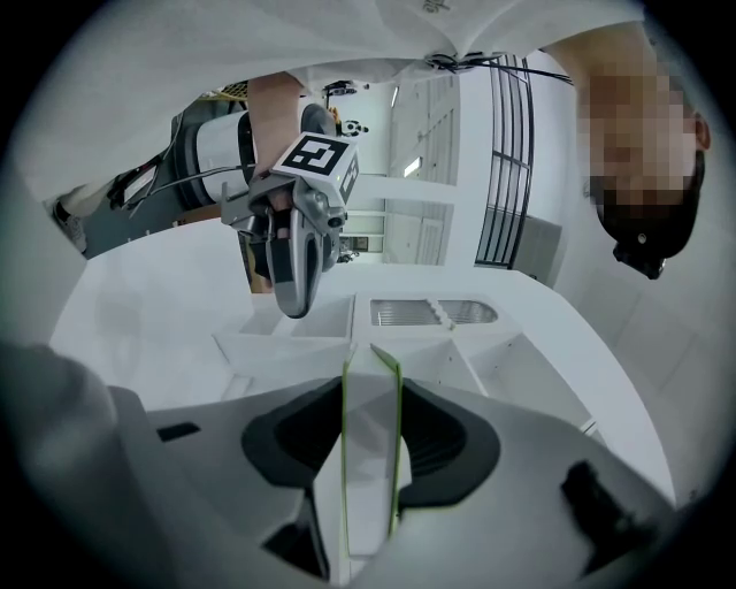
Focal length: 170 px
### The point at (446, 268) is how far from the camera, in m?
About 2.094 meters.

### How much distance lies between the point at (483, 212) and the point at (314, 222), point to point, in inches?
About 96.9 inches.

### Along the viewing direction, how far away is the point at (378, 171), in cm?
About 575.2 centimeters.

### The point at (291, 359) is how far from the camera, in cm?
About 52.9 centimeters.

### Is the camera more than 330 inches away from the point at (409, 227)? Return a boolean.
False

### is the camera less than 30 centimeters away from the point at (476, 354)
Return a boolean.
False

